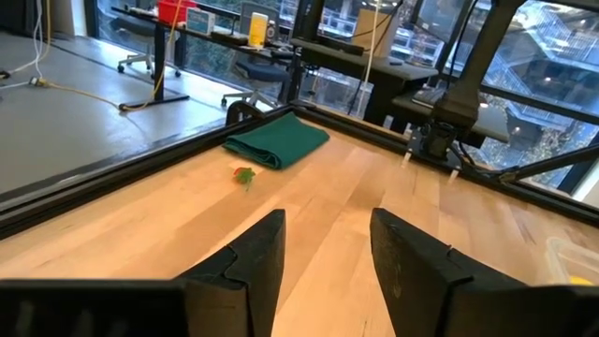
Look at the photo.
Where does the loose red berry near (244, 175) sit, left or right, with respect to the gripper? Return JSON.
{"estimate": "left"}

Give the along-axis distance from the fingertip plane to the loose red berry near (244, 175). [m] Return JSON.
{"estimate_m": 0.315}

